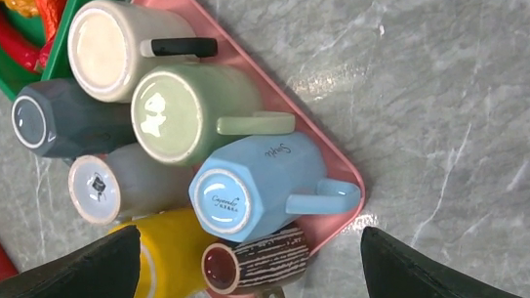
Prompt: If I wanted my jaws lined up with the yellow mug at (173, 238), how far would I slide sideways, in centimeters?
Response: It's 7.3 cm to the left.

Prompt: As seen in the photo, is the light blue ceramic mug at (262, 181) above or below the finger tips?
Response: The light blue ceramic mug at (262, 181) appears above the finger tips in the photo.

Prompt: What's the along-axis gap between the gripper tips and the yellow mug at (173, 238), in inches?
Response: Still 3.8 in.

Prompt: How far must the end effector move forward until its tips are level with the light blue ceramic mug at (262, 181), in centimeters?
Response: 9.0 cm from the fingertips.

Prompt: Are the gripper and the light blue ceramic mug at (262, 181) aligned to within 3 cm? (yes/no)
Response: no

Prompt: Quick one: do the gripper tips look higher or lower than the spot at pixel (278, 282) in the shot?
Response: In the shot, the gripper tips appear higher than the spot at pixel (278, 282).

